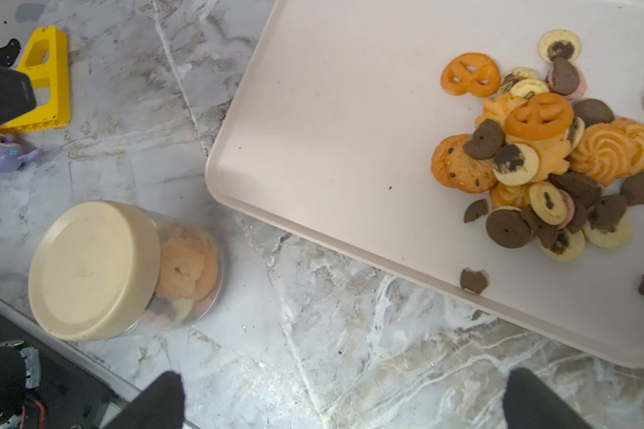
Q: Would the cookies survive a crop that discards everything to the left of the gripper?
A: yes
Q: Are both of these false from the camera's view: 'the cookies is left of the gripper' and 'the gripper is right of the cookies'?
A: yes
